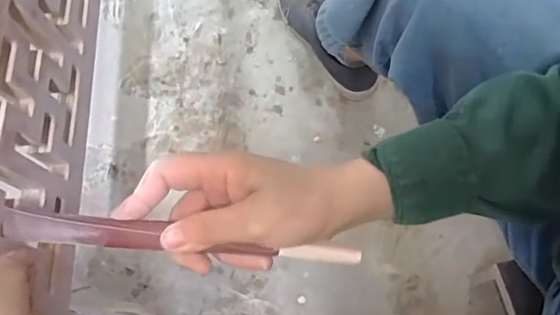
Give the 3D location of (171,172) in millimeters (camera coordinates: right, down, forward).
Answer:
(-68, 9, 310)

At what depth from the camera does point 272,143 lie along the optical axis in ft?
2.650

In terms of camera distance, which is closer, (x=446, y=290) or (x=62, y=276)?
(x=62, y=276)

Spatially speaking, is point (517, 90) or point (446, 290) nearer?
point (517, 90)

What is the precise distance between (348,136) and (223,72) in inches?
9.73

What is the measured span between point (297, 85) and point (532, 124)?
56.4 cm

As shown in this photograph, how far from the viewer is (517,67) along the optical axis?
372 mm

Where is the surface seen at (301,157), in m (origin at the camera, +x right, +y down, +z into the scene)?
(0.036, 0.000, 0.801)

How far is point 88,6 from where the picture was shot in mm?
457

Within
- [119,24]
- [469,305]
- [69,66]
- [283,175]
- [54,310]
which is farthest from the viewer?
[119,24]

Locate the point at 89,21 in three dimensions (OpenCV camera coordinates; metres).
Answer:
(-0.176, -0.127, 0.458)

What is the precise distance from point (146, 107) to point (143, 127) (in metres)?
0.040

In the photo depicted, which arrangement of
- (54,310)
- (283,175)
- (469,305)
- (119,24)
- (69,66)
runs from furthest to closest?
1. (119,24)
2. (469,305)
3. (69,66)
4. (54,310)
5. (283,175)

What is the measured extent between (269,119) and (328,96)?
0.364 ft

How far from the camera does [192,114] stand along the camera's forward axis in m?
0.842

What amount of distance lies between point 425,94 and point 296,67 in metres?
0.418

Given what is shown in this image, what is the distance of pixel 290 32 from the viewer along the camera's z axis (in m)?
0.867

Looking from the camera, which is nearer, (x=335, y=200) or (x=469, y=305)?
(x=335, y=200)

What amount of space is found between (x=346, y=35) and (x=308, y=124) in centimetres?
29.2

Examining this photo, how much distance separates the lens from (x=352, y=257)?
32.1cm

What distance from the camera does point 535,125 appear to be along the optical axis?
29.9 centimetres

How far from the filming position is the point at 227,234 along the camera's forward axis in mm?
296

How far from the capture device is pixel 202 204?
0.329m
